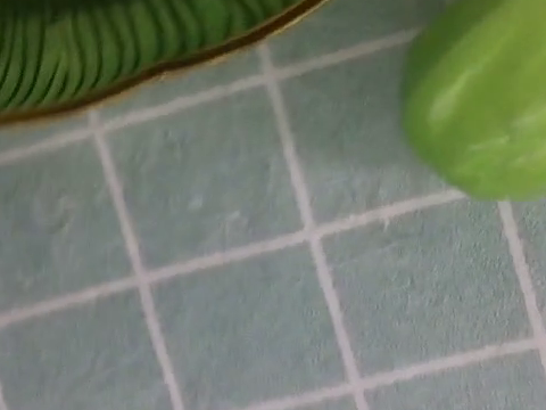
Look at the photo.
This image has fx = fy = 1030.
Pixel (104, 59) has a depth from the camera of 23.9 centimeters.
In this image, the depth of pixel (55, 211) is roughly 27.6 centimeters.
Checking pixel (5, 261) against pixel (545, 84), the farther from the camera turns out to be pixel (5, 261).
